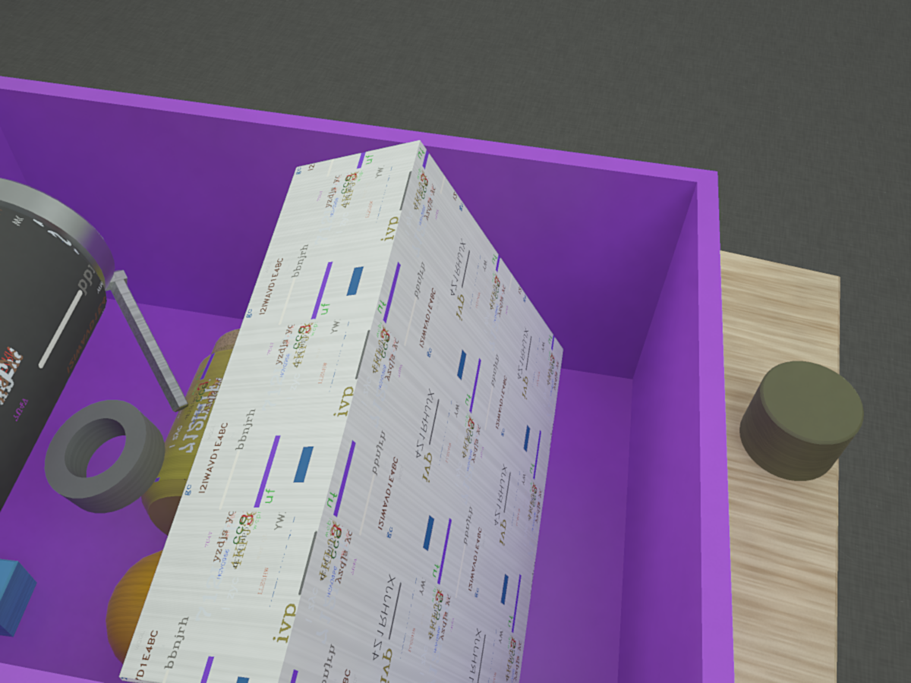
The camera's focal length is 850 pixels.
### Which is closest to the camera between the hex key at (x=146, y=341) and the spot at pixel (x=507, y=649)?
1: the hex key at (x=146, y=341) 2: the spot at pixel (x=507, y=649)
2: the spot at pixel (x=507, y=649)

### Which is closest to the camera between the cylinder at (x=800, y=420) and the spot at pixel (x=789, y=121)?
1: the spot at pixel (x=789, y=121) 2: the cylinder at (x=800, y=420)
2: the cylinder at (x=800, y=420)

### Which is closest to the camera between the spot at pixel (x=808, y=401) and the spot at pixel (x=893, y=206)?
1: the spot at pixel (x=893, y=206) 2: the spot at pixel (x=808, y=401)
2: the spot at pixel (x=808, y=401)

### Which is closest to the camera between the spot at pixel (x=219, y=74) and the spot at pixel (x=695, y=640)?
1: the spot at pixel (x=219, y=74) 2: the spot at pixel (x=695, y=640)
2: the spot at pixel (x=695, y=640)

